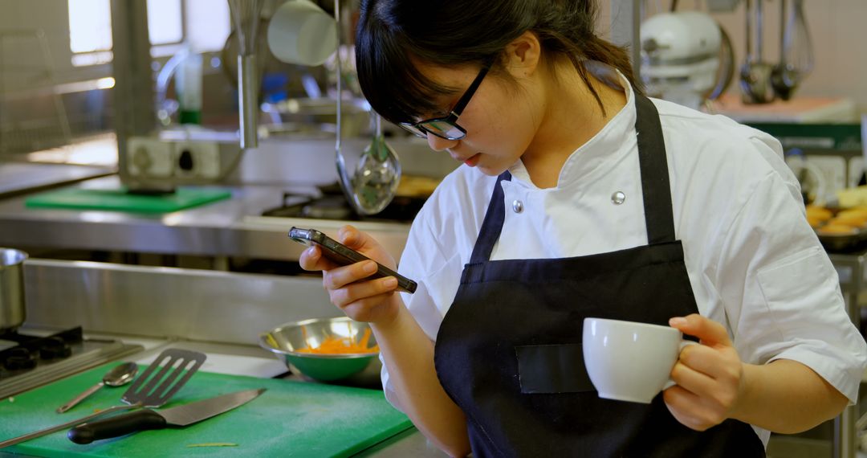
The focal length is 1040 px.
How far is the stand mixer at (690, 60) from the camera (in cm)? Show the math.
Opposite edges: (676, 0), (676, 102)
Actual size ≈ 27.9 cm
Size in the image = 102 − 0 = 102 px
Distance = focal length × actual size / size in the image = 1040 × 27.9 / 102 = 284.5 cm
